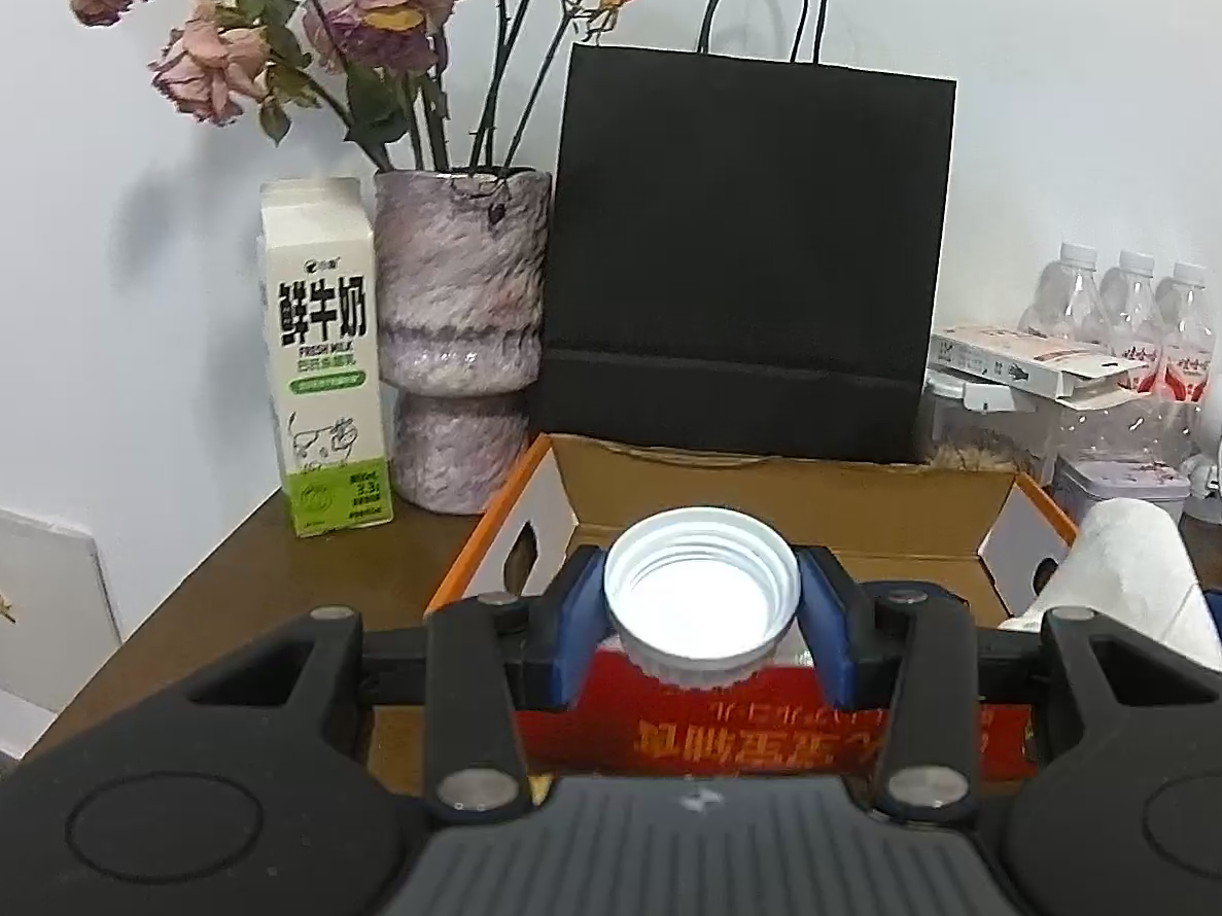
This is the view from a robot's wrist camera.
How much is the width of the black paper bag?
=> 24.8 cm.
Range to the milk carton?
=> 43.0 cm.
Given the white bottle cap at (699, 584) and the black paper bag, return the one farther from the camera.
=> The black paper bag.
